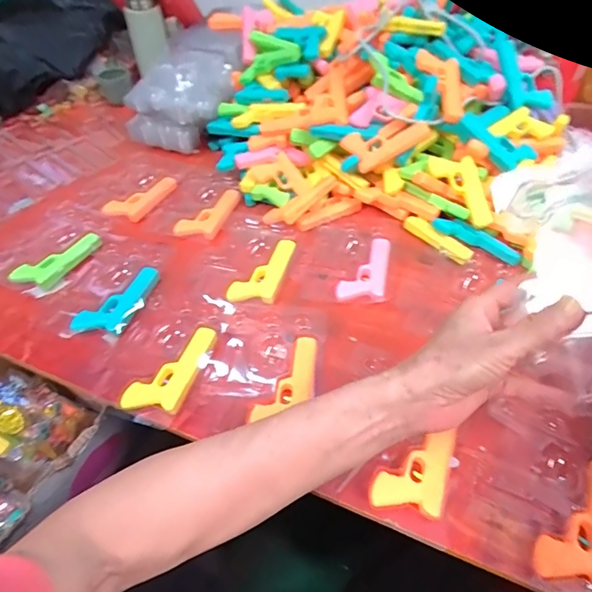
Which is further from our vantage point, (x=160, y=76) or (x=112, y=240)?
(x=160, y=76)

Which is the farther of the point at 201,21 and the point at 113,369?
the point at 201,21

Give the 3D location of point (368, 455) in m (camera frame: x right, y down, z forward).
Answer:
(0.050, 0.110, 0.285)

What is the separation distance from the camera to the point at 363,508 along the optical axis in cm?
37.2

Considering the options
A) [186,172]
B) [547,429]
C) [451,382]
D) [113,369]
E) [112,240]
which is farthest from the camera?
[186,172]

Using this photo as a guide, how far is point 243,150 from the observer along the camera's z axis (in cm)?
70.0

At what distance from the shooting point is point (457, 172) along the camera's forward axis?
23.29 inches

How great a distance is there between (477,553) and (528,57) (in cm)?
71.5

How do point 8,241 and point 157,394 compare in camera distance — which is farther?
point 8,241

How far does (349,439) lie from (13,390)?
78.1cm

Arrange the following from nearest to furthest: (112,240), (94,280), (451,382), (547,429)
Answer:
(451,382) → (547,429) → (94,280) → (112,240)

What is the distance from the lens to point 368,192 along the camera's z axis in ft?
2.07

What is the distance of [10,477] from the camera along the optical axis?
810 mm

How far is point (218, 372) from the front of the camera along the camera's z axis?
1.525 feet

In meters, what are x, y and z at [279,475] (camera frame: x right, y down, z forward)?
(-0.011, 0.121, 0.277)

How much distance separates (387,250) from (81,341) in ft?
1.40

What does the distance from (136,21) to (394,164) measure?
62.9 cm

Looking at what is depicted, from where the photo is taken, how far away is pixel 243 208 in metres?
0.67

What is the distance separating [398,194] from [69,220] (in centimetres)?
51.7

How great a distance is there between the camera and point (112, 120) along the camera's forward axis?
0.88 metres

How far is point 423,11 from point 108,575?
846 mm

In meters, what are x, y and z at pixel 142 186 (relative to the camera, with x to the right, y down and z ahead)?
(-0.262, -0.188, 0.702)

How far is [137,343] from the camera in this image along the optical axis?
504 millimetres
